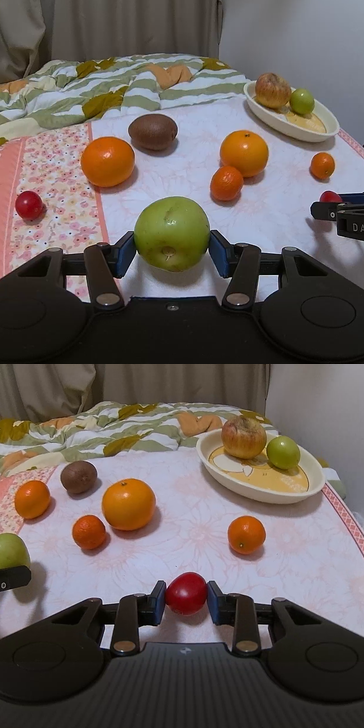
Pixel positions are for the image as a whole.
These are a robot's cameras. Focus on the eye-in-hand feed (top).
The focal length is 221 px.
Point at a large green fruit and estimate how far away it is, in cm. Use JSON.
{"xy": [171, 233], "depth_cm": 12.5}
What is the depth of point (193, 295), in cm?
16.3
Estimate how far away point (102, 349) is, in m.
0.041
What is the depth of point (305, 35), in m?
0.671
